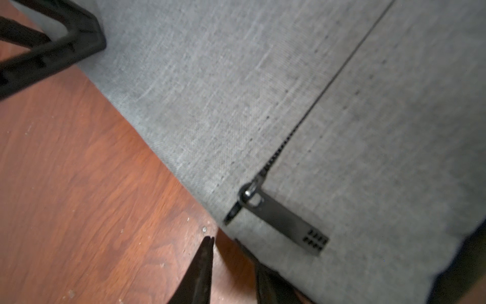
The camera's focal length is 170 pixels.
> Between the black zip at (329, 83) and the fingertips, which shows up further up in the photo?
the black zip at (329, 83)
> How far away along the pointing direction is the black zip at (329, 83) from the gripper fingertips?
about 14 millimetres
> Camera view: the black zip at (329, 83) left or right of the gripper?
right
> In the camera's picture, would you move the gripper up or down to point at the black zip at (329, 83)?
up
